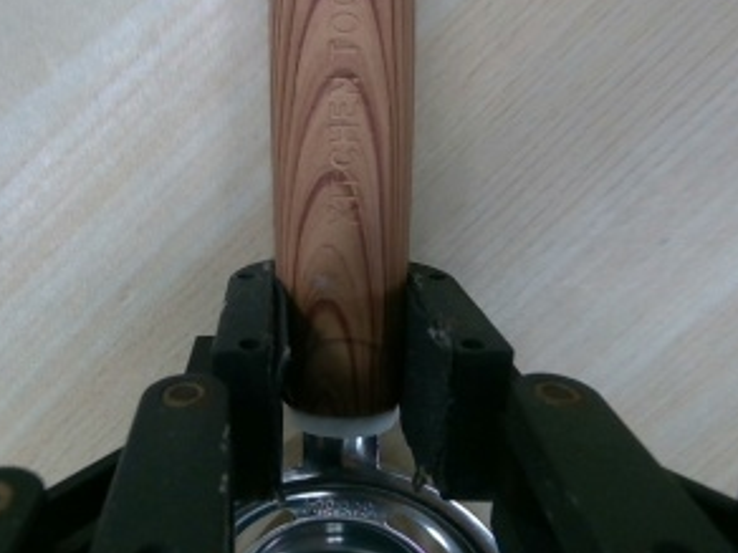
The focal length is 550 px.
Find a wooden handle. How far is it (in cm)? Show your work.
Position in the image: (339, 6)
Opposite edges: (274, 190), (408, 190)
Size in pixels = 408 - 274 = 134 px
Actual size ≈ 2.1 cm
Distance = focal length × actual size / size in pixels = 550 × 2.1 / 134 = 8.6 cm
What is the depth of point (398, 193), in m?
0.09
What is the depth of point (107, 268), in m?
0.11
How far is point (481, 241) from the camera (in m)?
0.12
